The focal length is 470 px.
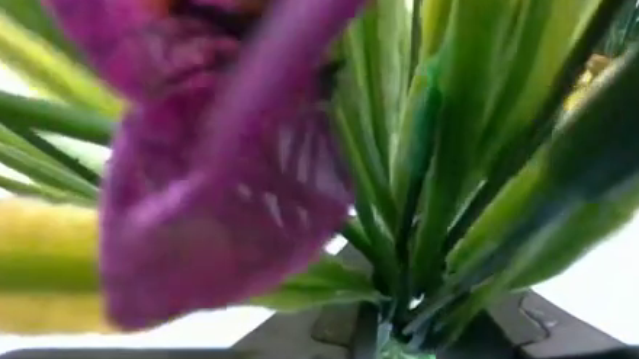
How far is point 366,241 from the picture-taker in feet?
0.27

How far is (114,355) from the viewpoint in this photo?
36 mm

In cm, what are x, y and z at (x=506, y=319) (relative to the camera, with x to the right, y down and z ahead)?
(2.6, 1.9, 6.3)

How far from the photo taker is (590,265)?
0.29m

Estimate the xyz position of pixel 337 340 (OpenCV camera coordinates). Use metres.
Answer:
(0.002, 0.020, 0.059)

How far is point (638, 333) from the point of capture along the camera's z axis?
25.7 cm

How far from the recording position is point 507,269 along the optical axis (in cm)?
7.0

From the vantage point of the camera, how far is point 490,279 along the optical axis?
71mm

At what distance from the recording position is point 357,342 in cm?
6.1

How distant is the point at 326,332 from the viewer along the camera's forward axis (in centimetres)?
6.2

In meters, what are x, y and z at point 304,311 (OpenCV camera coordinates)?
(-0.002, 0.019, 0.069)

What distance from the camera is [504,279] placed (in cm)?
7.1
